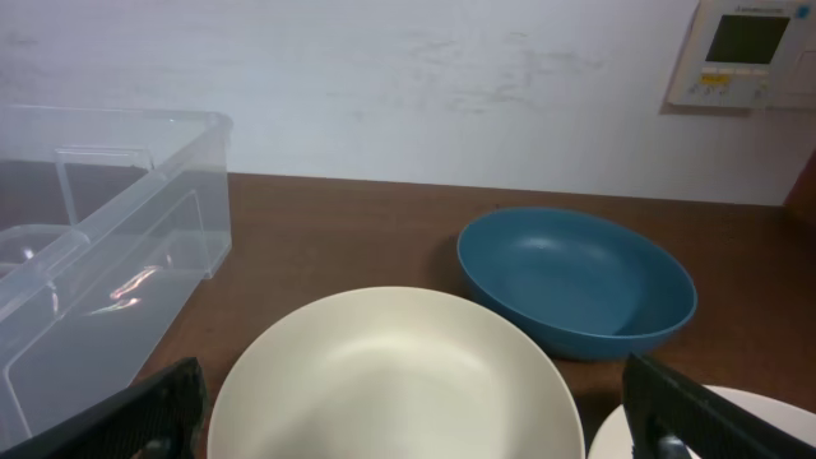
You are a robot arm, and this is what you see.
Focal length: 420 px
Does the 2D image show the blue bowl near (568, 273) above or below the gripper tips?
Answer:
above
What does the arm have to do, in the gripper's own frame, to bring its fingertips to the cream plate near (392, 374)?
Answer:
left 1.0 cm, then down 15.6 cm, then forward 16.4 cm
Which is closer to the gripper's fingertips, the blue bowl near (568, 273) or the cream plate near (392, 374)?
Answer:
cream plate
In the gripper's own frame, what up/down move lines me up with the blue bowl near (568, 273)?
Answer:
down 15.3 cm
